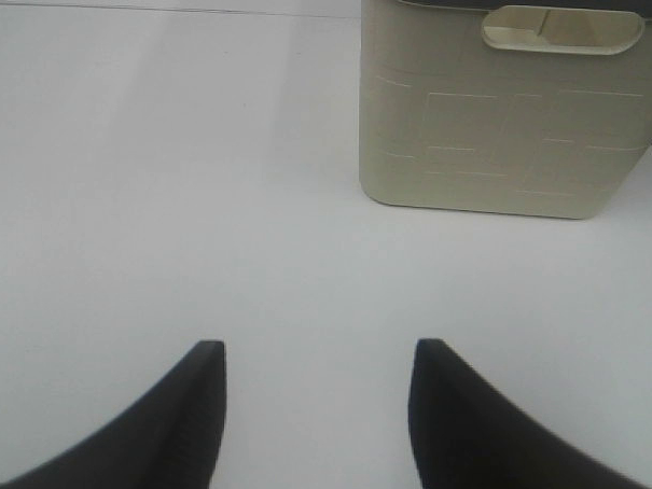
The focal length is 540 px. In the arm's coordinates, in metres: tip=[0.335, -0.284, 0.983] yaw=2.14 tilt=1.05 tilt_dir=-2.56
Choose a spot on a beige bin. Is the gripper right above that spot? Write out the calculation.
Beige bin: at (490, 120)
Going straight down, the gripper lands: below the picture
Error right in the picture: about 0.115 m
Error up in the picture: about 0.232 m
Picture right, in the arm's axes = (cos(yaw), sin(yaw)) = (cos(2.14), sin(2.14)) = (-0.539, 0.842)
Picture up, in the arm's axes = (-sin(yaw), cos(yaw)) = (-0.842, -0.539)
Move = error right * picture right + error up * picture up = 0.115 * (-0.539, 0.842) + 0.232 * (-0.842, -0.539) = (-0.257, -0.028) m
Target = tip + move = (0.335, -0.284) + (-0.257, -0.028) = (0.078, -0.312) m
Distance to move = sqrt((-0.257)^2 + (-0.028)^2) = 0.259 m
Lined up (within 0.02 m)? 0.259 >= 0.02, so no
